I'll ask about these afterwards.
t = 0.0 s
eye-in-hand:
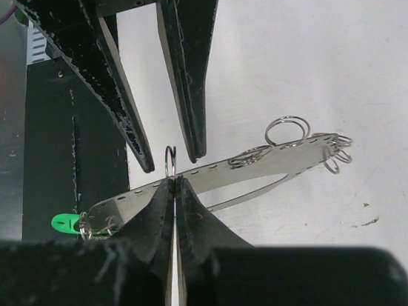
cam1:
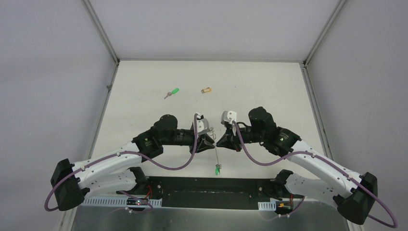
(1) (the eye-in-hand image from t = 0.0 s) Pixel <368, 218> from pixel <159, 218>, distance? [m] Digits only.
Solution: 0.280
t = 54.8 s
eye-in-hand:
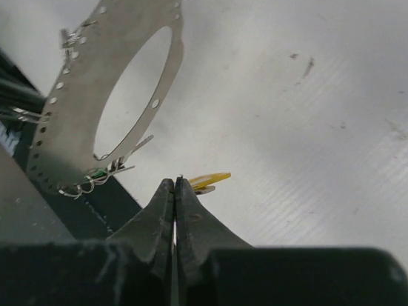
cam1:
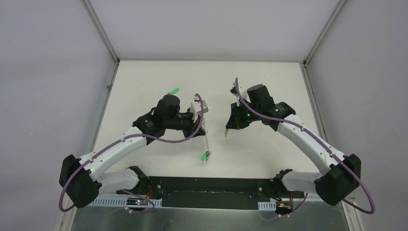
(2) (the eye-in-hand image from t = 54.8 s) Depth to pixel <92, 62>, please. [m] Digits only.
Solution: 0.177
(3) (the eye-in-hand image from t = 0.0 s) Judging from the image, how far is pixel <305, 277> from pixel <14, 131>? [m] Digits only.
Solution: 0.422
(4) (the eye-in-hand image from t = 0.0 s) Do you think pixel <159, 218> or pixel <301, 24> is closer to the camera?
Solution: pixel <159, 218>
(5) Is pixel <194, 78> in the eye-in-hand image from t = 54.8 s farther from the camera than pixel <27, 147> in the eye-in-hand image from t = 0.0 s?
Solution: no
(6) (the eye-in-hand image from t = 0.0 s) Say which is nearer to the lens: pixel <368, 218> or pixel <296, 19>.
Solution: pixel <368, 218>
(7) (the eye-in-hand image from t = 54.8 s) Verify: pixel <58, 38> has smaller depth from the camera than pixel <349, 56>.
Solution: no
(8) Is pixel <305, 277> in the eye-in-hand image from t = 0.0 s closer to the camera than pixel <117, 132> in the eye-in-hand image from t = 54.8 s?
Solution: yes
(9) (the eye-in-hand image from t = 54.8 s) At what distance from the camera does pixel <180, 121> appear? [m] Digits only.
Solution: 0.333
